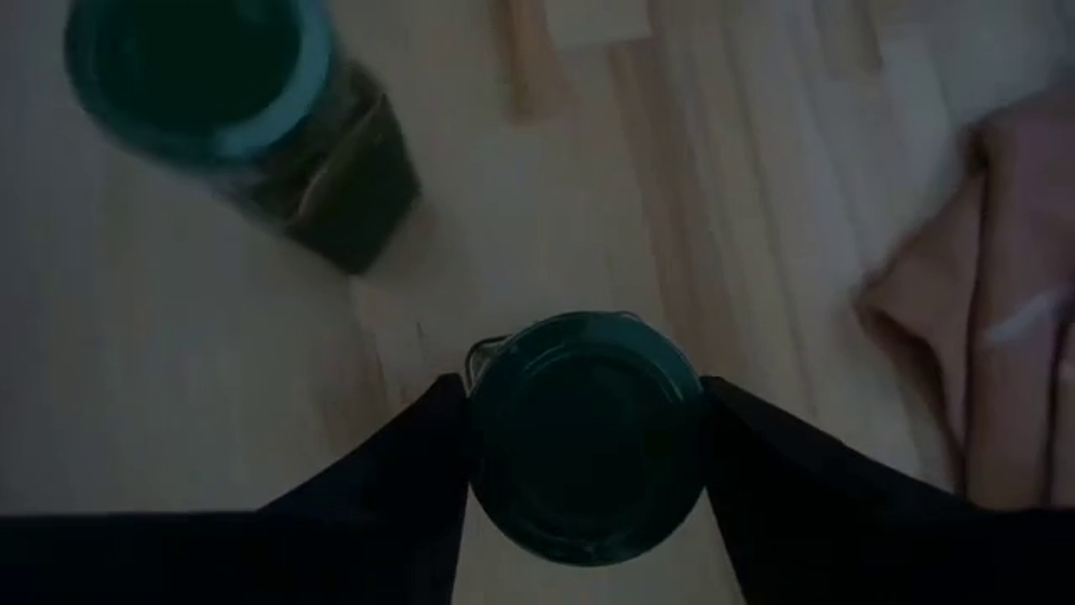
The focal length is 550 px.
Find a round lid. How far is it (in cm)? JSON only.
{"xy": [588, 394], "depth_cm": 9.4}
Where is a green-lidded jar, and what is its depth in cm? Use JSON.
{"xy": [214, 81], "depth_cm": 9.5}
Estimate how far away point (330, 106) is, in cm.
10.4
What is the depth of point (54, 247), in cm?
19.1
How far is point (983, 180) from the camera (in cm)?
22.2
